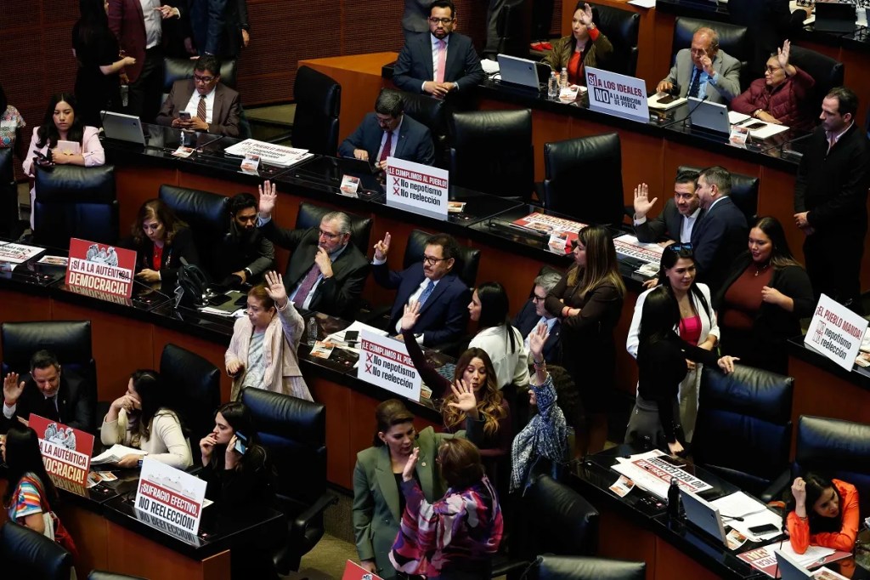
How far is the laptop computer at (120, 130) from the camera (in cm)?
1767.2
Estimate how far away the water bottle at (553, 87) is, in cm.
1804.7
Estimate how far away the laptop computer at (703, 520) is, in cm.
1049.2
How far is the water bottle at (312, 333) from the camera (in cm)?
1391.4
